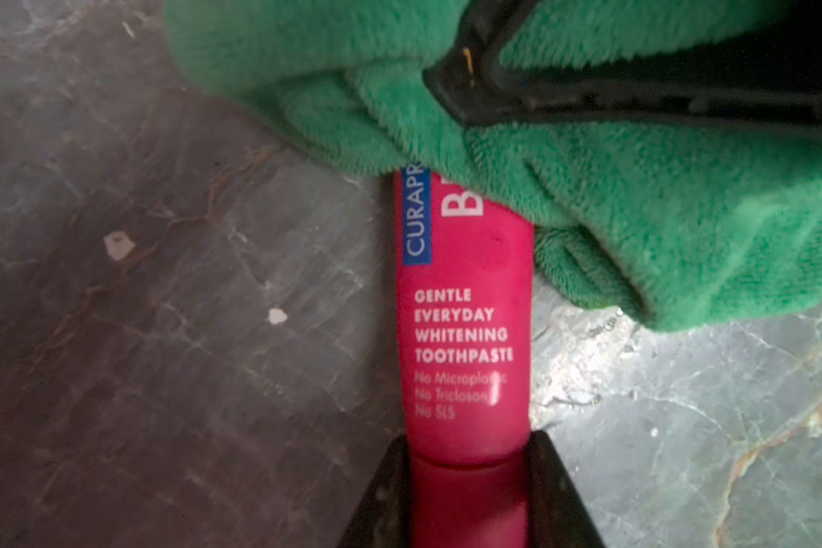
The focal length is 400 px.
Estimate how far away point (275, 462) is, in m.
0.104
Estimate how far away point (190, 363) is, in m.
0.103
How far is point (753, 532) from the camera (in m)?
0.115
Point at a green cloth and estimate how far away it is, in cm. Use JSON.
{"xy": [696, 227], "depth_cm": 7.6}
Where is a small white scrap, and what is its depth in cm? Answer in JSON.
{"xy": [118, 244], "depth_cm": 10.3}
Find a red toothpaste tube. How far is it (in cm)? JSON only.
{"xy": [466, 241], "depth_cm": 8.4}
